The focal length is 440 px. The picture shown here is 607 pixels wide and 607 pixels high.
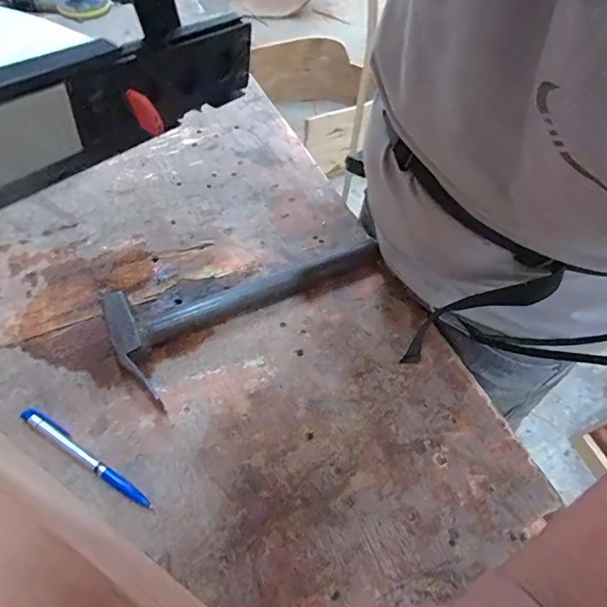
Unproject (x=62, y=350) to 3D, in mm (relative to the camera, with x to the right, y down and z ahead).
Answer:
(-234, 45, 427)

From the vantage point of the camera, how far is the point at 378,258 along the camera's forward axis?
1.656ft

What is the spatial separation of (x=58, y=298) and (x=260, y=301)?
0.687 ft

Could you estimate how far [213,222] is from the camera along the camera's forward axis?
1.759ft

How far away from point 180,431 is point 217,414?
0.113 feet

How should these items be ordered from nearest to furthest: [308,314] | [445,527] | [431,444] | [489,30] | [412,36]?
1. [489,30]
2. [412,36]
3. [445,527]
4. [431,444]
5. [308,314]

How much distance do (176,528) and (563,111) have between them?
1.215ft

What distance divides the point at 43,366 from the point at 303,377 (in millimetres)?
247

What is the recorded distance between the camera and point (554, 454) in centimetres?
113.5

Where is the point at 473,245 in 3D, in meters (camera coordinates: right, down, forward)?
(0.127, -0.044, 0.331)

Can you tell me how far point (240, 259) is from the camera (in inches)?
19.85

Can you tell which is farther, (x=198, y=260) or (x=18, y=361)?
(x=198, y=260)

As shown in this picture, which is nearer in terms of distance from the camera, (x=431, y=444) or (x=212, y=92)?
(x=212, y=92)

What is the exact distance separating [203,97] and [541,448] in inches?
48.63

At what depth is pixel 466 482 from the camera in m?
0.383

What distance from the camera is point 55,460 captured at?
37.2 centimetres

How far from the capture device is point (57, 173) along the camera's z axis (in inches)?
8.49

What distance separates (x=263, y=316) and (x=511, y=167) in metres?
0.295

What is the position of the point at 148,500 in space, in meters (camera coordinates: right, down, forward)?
(-0.126, 0.161, 0.360)

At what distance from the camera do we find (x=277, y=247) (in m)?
0.520

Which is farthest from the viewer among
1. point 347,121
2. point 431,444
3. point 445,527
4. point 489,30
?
point 347,121

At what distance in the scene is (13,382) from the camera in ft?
1.337

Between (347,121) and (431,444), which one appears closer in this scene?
(431,444)
